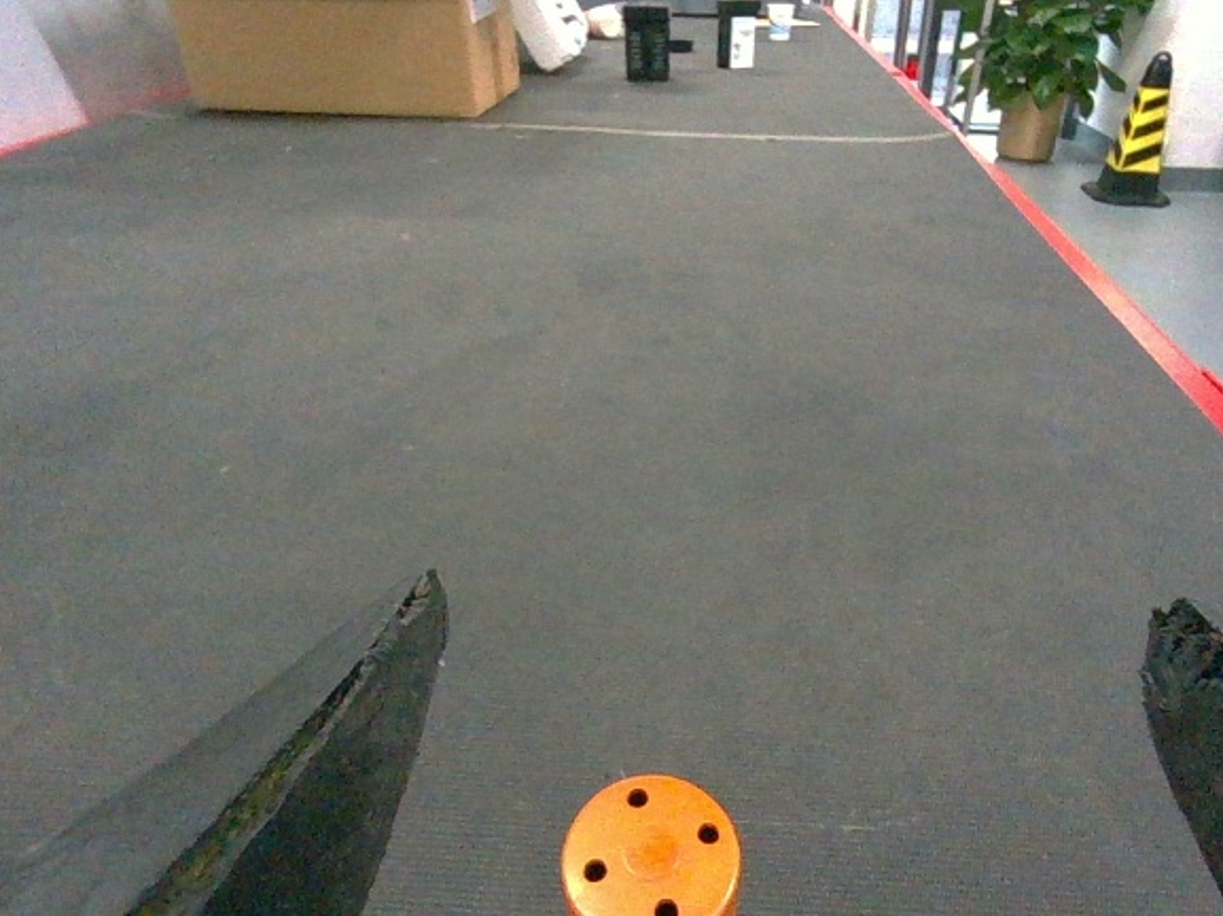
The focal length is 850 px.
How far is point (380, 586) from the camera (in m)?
0.412
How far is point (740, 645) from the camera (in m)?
0.382
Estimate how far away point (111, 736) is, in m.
0.334
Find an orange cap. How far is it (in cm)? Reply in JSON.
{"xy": [651, 855], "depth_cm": 21.9}
